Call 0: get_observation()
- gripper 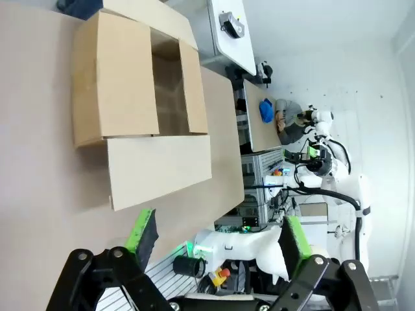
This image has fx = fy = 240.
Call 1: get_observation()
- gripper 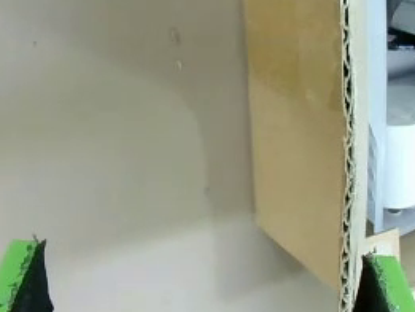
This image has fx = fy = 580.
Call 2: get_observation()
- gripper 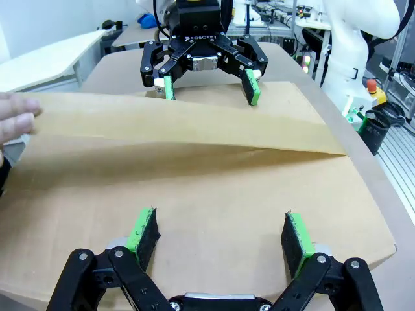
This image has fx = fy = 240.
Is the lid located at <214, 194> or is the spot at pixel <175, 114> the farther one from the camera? The spot at pixel <175, 114>.
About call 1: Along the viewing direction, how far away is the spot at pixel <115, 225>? 0.31 m.
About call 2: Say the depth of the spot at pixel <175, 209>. 0.16 m.
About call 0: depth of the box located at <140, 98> 0.43 m.
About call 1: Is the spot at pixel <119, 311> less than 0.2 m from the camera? No.
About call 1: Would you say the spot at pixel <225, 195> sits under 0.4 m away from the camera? Yes.
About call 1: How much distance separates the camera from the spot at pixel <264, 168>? 0.33 m.
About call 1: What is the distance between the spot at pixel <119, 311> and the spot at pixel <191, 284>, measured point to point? 0.05 m.
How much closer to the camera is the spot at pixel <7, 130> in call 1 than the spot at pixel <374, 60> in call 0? 2.22 m.
